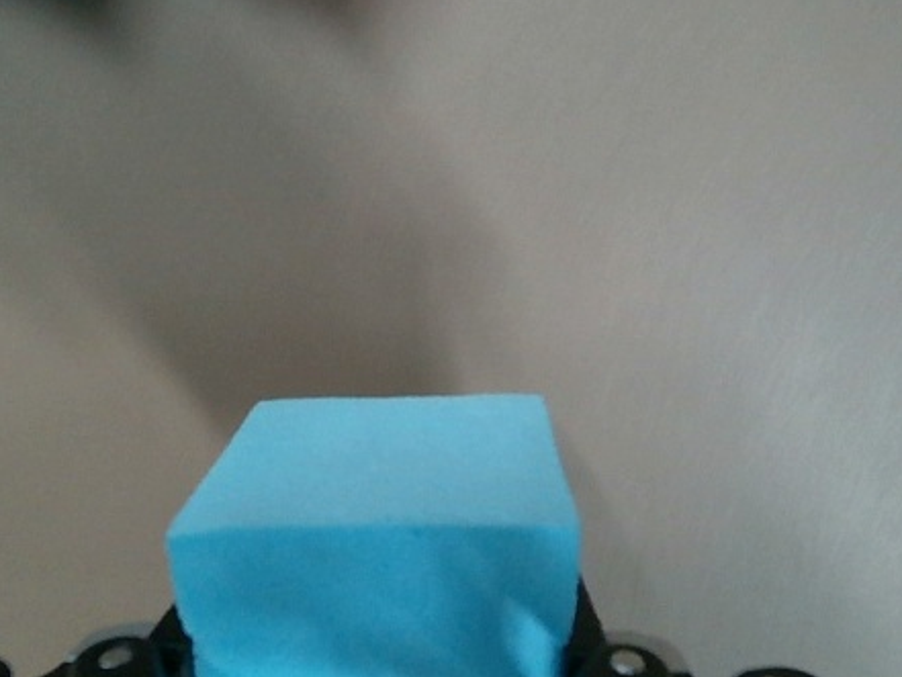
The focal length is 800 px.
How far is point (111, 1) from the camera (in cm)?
21.0
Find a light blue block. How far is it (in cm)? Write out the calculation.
Location: (377, 549)
Opposite edges: (176, 594), (573, 594)
Size in the image = 573 − 176 = 397 px
Real size ≈ 6.0 cm
Depth = focal length × real size ÷ size in the image = 800 × 6.0 ÷ 397 = 12.1 cm
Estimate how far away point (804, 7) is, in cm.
19.5
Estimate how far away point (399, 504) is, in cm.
12.3
